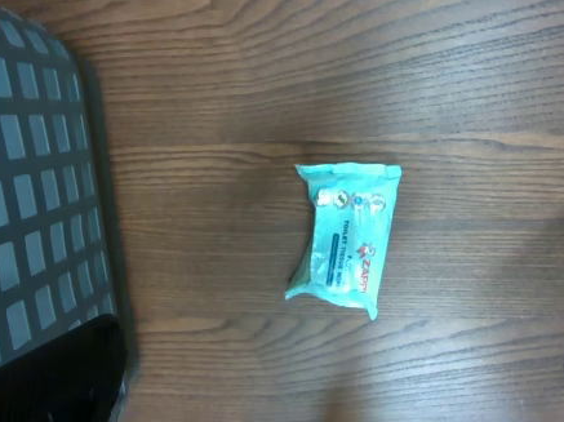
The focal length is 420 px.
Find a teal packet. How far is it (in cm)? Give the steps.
Position in the image: (352, 189)
Edge pixels: (326, 299), (349, 163)
Apparent size = sqrt((349 - 326)^2 + (299 - 163)^2) = 138 px
Physical size: about 11.4 cm
Depth = focal length * physical size / apparent size = 420 * 11.4 / 138 = 34.7 cm
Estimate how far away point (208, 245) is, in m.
0.38
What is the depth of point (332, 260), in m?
0.34
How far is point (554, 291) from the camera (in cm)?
35.8
